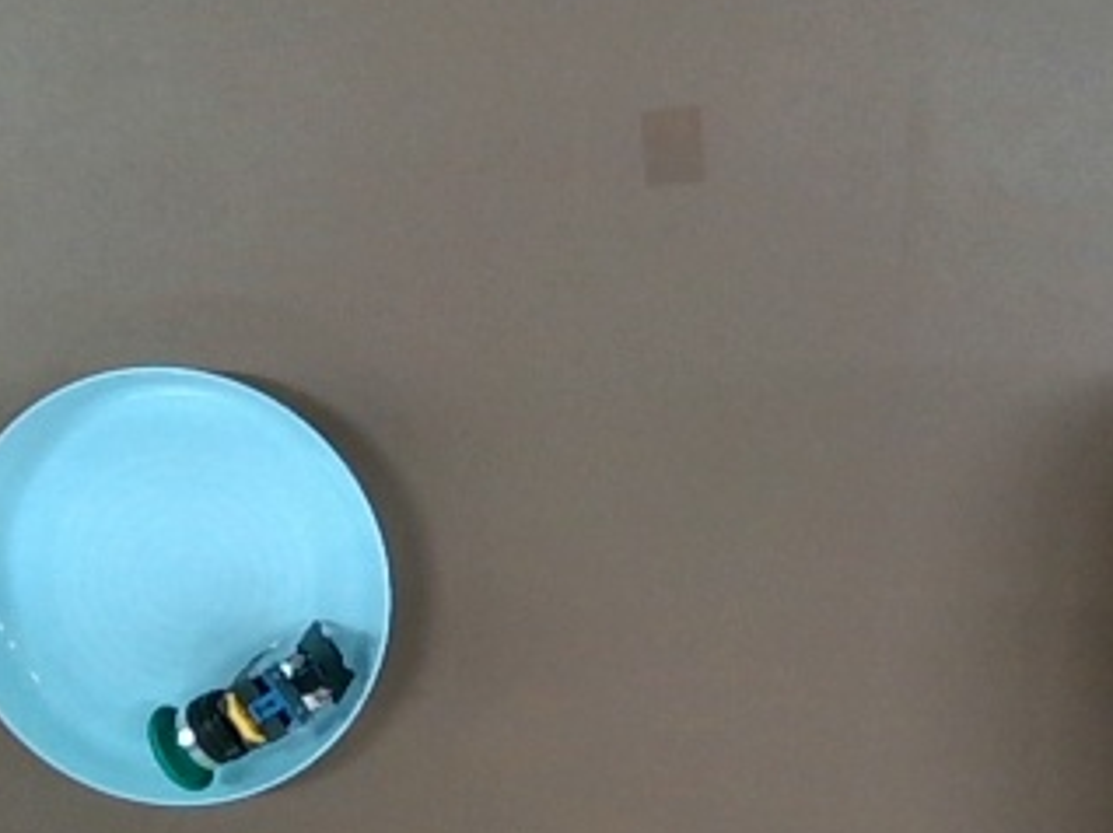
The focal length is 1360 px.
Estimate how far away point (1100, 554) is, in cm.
55.2
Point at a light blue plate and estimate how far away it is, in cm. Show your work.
Position in the image: (124, 547)
Endpoints: (171, 369), (171, 806)
Size in pixels = 806 − 369 = 437 px
Actual size ≈ 18.3 cm
Distance = focal length × actual size ÷ size in pixels = 1360 × 18.3 ÷ 437 = 57.0 cm
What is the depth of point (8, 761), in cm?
58.9
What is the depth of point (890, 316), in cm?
54.4
